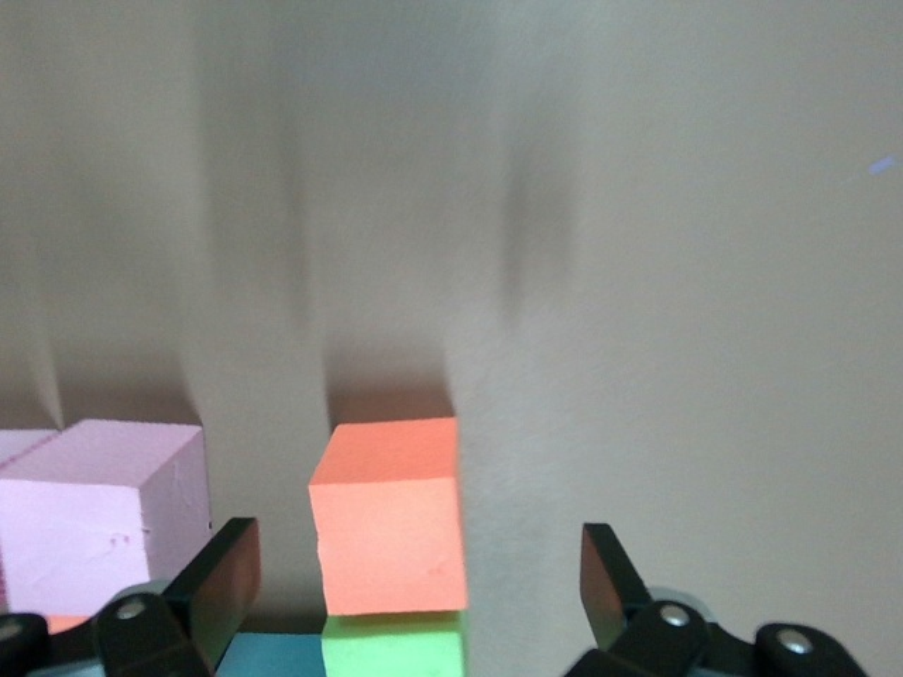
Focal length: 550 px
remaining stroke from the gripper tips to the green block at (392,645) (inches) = 2
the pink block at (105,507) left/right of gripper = left
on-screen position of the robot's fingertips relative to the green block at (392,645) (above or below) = above
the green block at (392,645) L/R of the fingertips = left
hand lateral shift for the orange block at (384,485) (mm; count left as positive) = 17
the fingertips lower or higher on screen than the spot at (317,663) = higher
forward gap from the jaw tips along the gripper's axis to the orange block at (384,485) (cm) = 5
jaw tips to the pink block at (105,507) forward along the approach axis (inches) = 2
